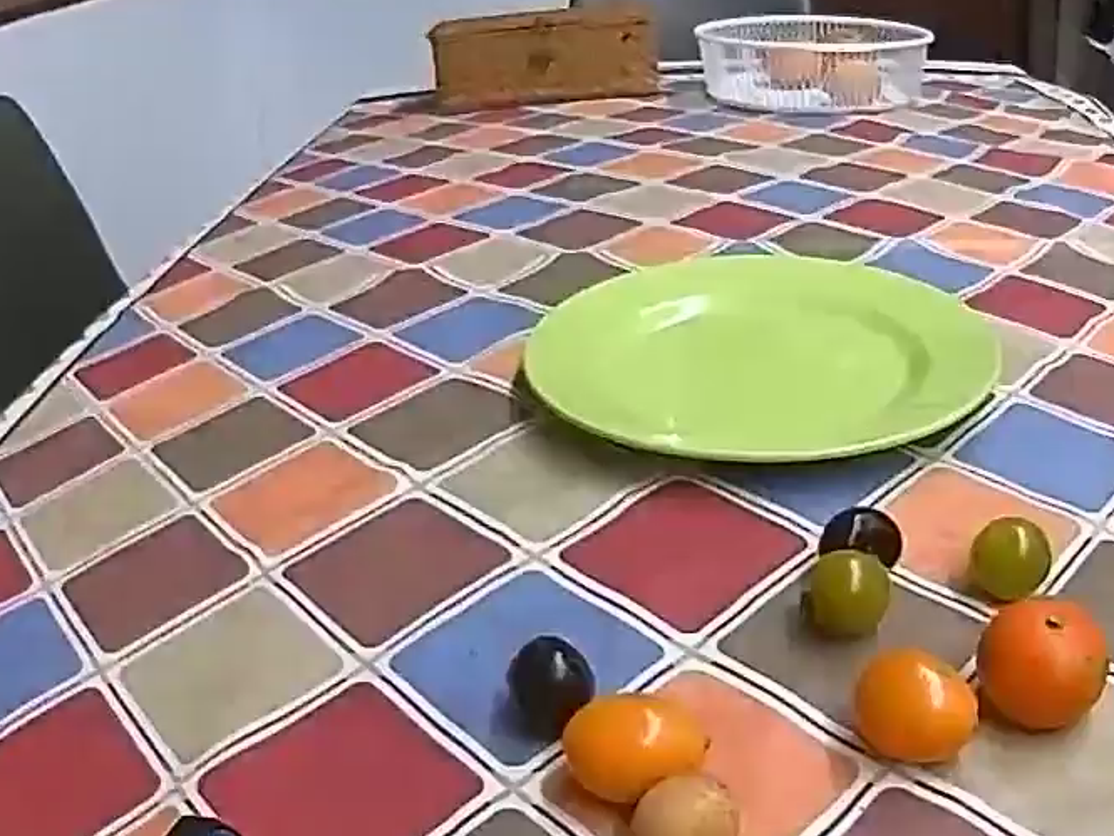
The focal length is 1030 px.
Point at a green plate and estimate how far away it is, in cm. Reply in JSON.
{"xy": [712, 359], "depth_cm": 49.5}
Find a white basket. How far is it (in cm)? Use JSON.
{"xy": [769, 64], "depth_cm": 96.3}
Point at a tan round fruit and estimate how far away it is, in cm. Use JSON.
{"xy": [685, 820], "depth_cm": 24.7}
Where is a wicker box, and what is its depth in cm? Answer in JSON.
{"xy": [526, 56], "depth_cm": 105.9}
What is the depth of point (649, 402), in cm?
45.9
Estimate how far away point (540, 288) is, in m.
0.596
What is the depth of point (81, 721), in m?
0.309
